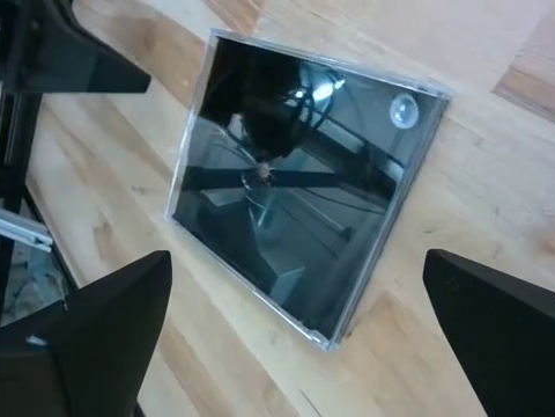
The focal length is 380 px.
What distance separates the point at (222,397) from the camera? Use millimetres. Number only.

240

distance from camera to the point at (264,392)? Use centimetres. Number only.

21.6

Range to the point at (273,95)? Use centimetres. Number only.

20.2

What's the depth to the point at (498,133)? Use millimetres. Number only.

136

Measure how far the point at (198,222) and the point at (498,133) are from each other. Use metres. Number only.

0.177

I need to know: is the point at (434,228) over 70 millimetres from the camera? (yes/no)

Yes

